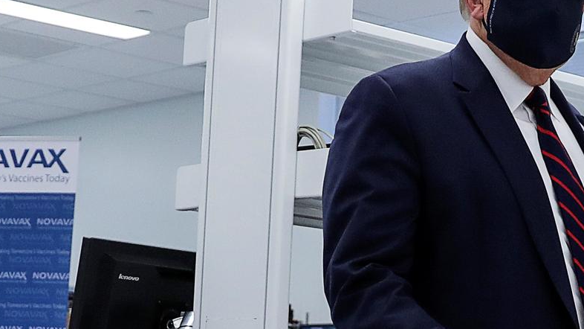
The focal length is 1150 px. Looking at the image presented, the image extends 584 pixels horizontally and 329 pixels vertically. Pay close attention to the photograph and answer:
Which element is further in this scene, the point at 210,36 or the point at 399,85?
the point at 210,36

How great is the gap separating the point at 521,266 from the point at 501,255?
26 millimetres

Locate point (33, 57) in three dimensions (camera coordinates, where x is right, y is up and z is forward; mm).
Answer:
(-1768, 729, 7980)

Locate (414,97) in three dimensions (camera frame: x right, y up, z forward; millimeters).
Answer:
(142, 77, 1326)

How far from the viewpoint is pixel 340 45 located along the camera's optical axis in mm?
2593

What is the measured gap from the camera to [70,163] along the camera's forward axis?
4870mm

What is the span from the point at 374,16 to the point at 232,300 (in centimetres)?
448

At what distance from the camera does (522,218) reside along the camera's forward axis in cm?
126

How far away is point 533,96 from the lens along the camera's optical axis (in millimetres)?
1406

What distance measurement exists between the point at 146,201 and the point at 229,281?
6.79 m

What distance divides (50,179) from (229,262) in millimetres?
2477

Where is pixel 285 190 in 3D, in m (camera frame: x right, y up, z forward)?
(-0.01, -0.06, 2.49)

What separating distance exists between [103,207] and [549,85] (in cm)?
838

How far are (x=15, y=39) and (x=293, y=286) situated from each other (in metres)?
2.49

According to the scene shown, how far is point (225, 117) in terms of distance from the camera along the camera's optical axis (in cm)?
264

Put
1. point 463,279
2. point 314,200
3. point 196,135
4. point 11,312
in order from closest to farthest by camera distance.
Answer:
point 463,279 < point 314,200 < point 11,312 < point 196,135

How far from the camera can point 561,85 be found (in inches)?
111

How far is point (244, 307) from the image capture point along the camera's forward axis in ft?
8.26

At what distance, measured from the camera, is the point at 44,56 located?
7.92m

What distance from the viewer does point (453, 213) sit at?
1254 millimetres

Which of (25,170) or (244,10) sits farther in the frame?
(25,170)

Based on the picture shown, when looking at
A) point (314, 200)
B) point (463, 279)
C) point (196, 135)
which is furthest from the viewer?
point (196, 135)

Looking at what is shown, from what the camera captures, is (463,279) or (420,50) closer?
(463,279)
